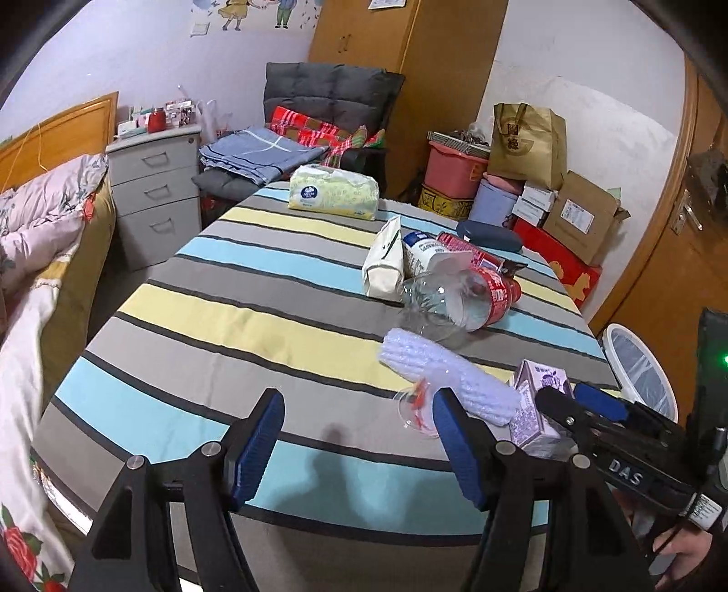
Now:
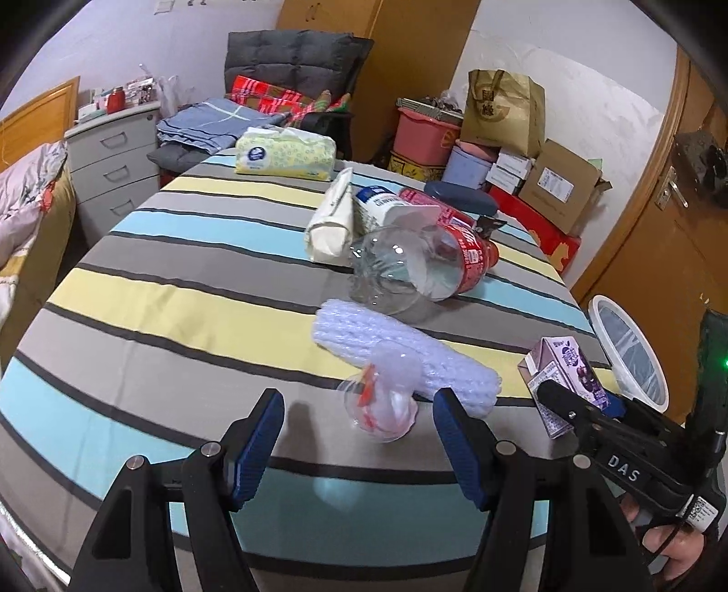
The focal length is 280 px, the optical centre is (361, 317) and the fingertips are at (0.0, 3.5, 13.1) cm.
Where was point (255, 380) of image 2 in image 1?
[328, 389]
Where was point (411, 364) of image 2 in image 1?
[451, 381]
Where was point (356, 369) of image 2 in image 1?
[409, 383]
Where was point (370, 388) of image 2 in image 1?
[421, 396]
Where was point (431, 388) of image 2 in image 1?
[466, 400]
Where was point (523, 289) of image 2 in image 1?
[543, 320]
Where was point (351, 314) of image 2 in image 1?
[409, 341]
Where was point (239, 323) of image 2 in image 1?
[312, 344]
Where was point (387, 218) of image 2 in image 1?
[431, 263]
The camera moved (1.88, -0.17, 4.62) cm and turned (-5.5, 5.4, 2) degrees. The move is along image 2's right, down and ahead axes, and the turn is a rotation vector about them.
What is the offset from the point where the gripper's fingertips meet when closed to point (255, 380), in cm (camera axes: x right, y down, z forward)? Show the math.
Match in image 1: (328, 389)
Lens distortion: too large to triangulate
Estimated depth ≈ 13.8 cm
Right of the camera ≈ -5.6 cm
Down from the camera ≈ 3.3 cm
Offset = (right, down, depth) − fingertips = (-5.6, 3.3, 13.8) − (0.0, 3.5, 13.1) = (-5.6, -0.2, 0.7) cm
Between the fingers? no
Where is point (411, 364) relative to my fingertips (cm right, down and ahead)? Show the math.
Match in image 1: (451, 381)
Lens distortion: too large to triangulate
Estimated depth ≈ 13.7 cm
Right of the camera = (x − centre x) × depth ÷ focal length = (411 − 361) × 13.7 ÷ 280 = 2.4 cm
Down from the camera = (y − centre y) × depth ÷ focal length = (364 − 317) × 13.7 ÷ 280 = 2.3 cm
Offset = (right, down, depth) − fingertips = (2.4, 2.3, 13.7) − (0.0, 3.5, 13.1) = (2.4, -1.2, 0.6) cm
Between the fingers? maybe
